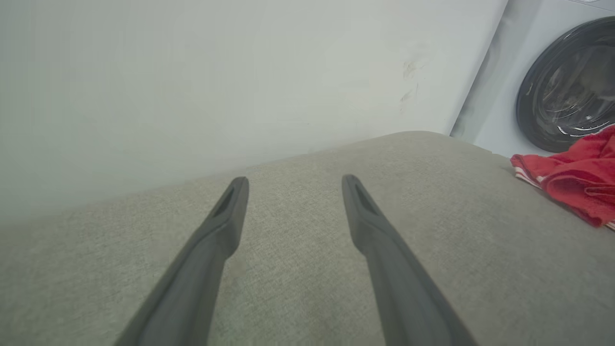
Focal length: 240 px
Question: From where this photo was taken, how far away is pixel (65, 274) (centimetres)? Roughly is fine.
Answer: 14cm, roughly.

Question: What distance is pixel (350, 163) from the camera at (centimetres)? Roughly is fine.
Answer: Depth: 31cm.

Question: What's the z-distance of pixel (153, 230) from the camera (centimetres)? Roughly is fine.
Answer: Looks like 18cm.

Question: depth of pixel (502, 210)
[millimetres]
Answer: Maybe 245mm.

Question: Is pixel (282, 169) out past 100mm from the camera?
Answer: Yes.

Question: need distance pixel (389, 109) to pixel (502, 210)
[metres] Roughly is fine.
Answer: Just about 0.48m.

